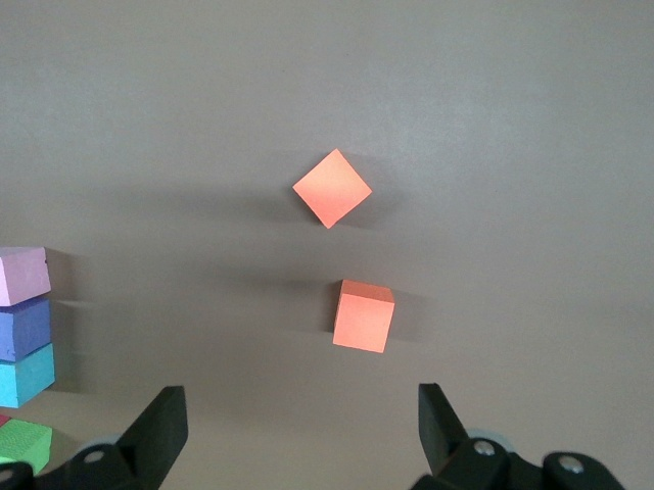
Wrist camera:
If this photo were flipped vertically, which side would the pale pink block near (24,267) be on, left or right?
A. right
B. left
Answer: B.
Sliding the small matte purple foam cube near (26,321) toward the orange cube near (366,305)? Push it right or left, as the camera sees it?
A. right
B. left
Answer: A.
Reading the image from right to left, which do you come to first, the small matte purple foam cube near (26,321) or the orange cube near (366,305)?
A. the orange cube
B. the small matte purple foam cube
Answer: A.
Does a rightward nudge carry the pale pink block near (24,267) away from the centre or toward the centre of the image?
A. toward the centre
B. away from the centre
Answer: A.
